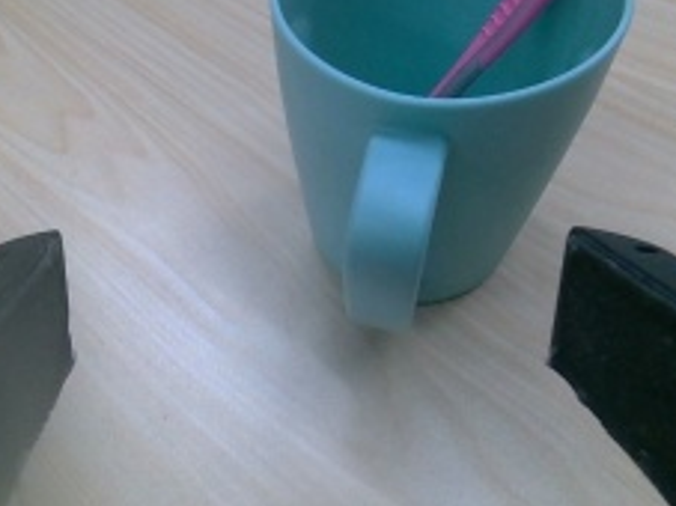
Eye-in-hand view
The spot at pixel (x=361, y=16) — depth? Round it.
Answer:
0.21 m
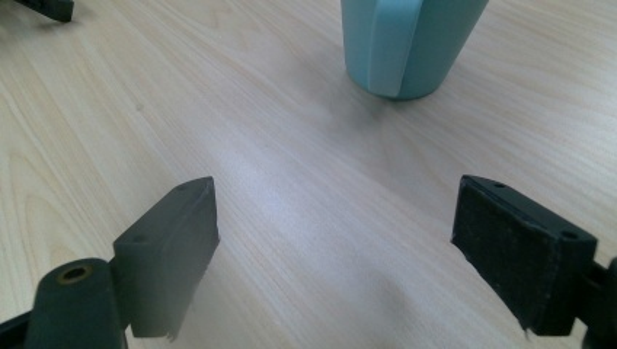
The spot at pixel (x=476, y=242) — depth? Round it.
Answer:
0.09 m
